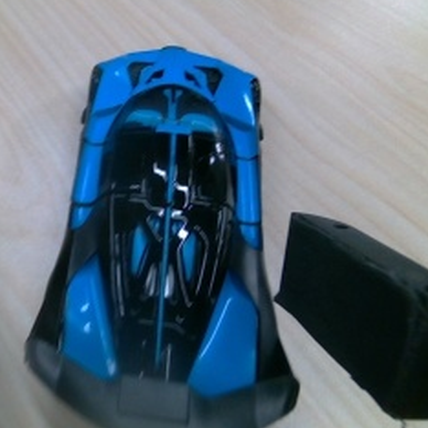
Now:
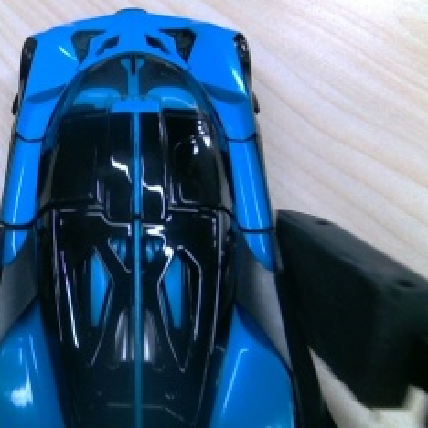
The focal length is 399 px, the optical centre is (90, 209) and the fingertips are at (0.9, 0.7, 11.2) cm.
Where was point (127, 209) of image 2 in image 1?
[162, 199]
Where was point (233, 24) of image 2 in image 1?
[252, 62]
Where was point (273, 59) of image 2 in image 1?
[281, 93]
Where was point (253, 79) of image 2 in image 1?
[262, 111]
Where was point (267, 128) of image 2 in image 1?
[271, 148]
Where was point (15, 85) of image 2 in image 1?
[80, 99]
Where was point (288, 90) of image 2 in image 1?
[290, 119]
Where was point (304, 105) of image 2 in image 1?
[301, 132]
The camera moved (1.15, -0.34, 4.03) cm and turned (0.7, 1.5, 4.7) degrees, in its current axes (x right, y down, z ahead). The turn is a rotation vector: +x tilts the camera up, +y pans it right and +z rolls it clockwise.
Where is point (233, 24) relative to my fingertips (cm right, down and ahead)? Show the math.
In image 1: (252, 62)
Lens distortion: small
Without the rotation = (252, 62) rotated by (-0.7, -1.5, -4.7) degrees = (227, 57)
Parallax in y = 57 - 24 = 33 px
Pixels from centre = 57 - 209 = -152 px
Depth = (focal length · move down - pixels from centre · move ahead) / parallax = (399 · (-0.34) - (-152) · 4.03) / 33 = (-135.66 - (-612.56)) / 33 = 476.9 / 33 = 14.5 cm
Right of the camera = (x - centre x) · depth / focal length = (233 - 90) · 14.5 / 399 = 5.2 cm
Down from the camera = (y - centre y) · depth / focal length = (24 - 209) · 14.5 / 399 = -6.7 cm
Offset = (right, down, depth) - fingertips = (5.2, -6.7, 14.5) - (0.9, 0.7, 11.2) = (4.3, -7.4, 3.3) cm
Is that point where the fingertips would close? no
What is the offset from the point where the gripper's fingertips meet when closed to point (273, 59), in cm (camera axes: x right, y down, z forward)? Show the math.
In image 1: (281, 93)
Lens distortion: small
Without the rotation = (281, 93) rotated by (-0.7, -1.5, -4.7) degrees = (258, 85)
Parallax in y = 85 - 59 = 26 px
Pixels from centre = 85 - 209 = -124 px
Depth = (focal length · move down - pixels from centre · move ahead) / parallax = (399 · (-0.34) - (-124) · 4.03) / 26 = (-135.66 - (-499.72)) / 26 = 364.06 / 26 = 14.0 cm
Right of the camera = (x - centre x) · depth / focal length = (273 - 90) · 14.0 / 399 = 6.4 cm
Down from the camera = (y - centre y) · depth / focal length = (59 - 209) · 14.0 / 399 = -5.3 cm
Offset = (right, down, depth) - fingertips = (6.4, -5.3, 14.0) - (0.9, 0.7, 11.2) = (5.5, -6.0, 2.8) cm
Is that point where the fingertips would close? no
